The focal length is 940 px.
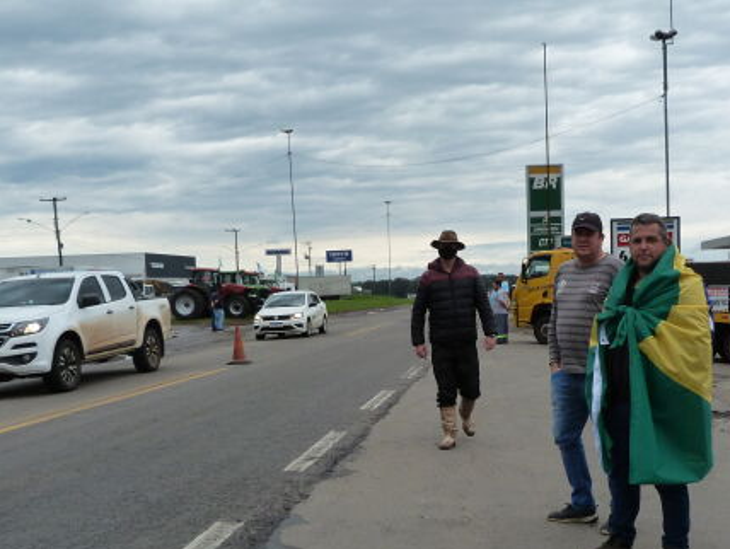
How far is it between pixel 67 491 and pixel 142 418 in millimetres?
4059

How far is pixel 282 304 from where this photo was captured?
30.7 meters

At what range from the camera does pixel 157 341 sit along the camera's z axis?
18.6 meters

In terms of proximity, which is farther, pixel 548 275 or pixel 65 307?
pixel 548 275

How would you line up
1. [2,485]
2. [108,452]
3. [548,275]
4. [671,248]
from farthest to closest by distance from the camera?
[548,275] > [108,452] > [2,485] > [671,248]

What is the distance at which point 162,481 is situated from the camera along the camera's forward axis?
7.24 meters

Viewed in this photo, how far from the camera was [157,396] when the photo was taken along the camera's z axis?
13.4 metres

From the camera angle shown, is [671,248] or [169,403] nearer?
[671,248]

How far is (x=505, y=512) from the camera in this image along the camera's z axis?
603 centimetres

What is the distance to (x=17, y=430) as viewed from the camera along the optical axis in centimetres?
1043

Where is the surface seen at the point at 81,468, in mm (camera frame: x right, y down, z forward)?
(-2340, 1611, 7955)

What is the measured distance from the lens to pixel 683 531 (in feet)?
14.6

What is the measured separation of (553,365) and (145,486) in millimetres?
3287

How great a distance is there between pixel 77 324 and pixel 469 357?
8.54m

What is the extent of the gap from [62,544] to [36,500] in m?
1.36

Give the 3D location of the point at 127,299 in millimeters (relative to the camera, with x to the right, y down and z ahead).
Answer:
(-4242, 469, 17403)

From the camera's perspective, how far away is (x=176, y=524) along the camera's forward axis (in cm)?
591

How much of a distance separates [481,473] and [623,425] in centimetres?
296

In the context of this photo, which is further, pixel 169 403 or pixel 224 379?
pixel 224 379

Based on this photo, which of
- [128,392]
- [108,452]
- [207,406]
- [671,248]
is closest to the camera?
[671,248]

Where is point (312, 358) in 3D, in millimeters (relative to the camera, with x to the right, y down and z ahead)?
(-1091, 1802, 20078)

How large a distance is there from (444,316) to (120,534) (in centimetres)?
384

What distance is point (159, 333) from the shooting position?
18.7 m
